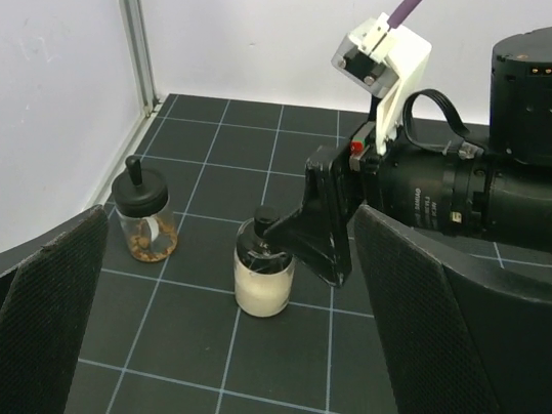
Prompt: if the hand moves 0.1m straight ahead, does it still fall short of the small black-capped jar at (139, 191)
Response: Yes

Prompt: Lateral offset direction of the small black-capped jar at (139, 191) relative to the TCP: left or right?
Response: Left

